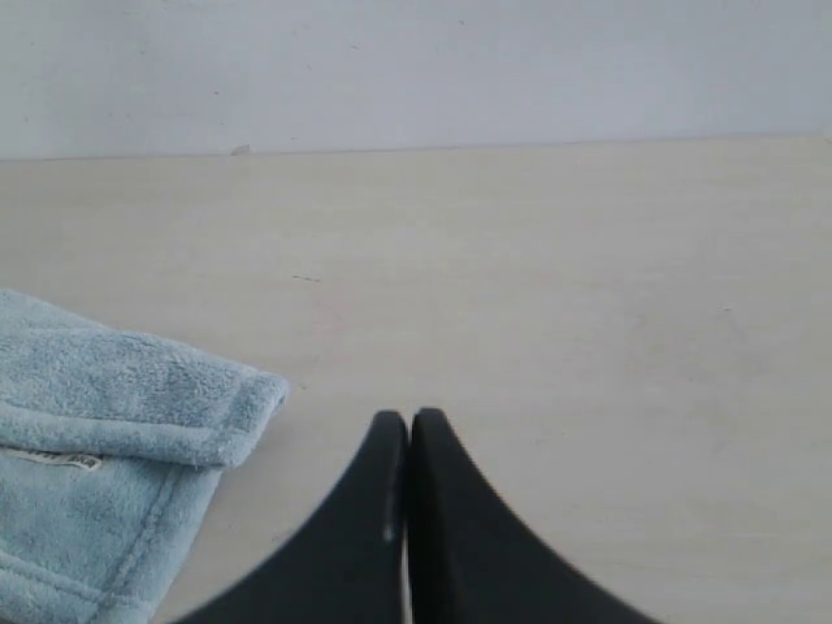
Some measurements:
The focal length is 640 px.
| the label @ (87, 462) from fingertips, gripper axes | 160 mm left / 122 mm down / 172 mm forward |
| the towel @ (125, 423) L-R distance from jaws | 145 mm left |
| the towel @ (125, 423) along-axis offset from the jaw tips | 185 mm |
